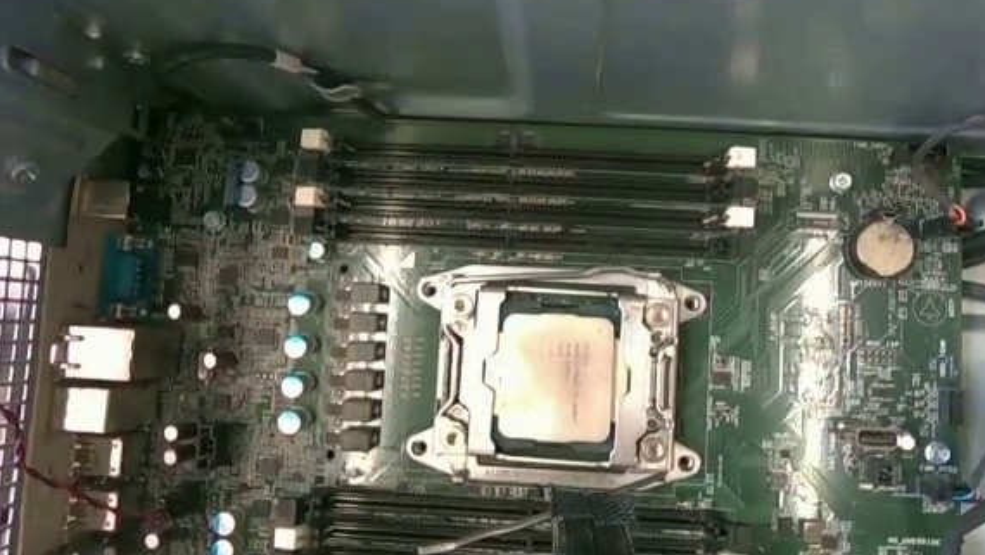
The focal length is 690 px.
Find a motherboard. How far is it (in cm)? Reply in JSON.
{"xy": [444, 325], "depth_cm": 24.5}
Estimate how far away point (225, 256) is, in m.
0.253
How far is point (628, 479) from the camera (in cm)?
24.2
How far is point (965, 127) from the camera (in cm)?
21.7
